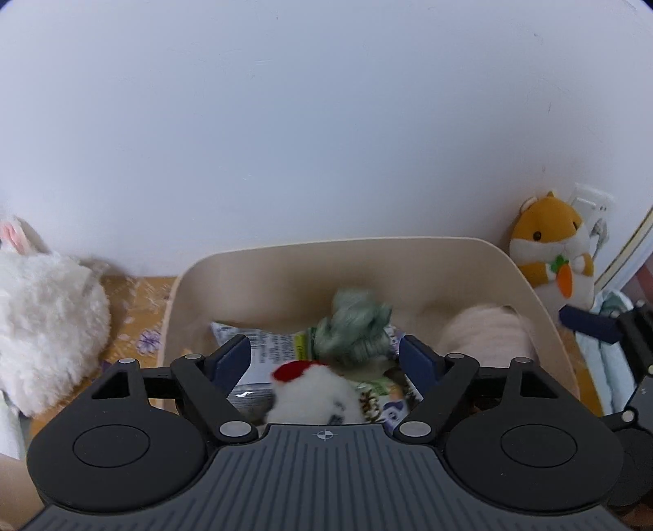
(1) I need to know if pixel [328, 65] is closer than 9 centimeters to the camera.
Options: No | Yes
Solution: No
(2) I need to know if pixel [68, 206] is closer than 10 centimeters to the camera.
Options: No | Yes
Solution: No
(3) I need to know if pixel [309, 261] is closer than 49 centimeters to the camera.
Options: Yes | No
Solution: Yes
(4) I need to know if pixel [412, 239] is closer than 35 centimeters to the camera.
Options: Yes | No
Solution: Yes
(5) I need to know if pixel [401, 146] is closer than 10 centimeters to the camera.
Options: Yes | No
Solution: No
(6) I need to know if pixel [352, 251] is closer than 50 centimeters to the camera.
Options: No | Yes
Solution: Yes
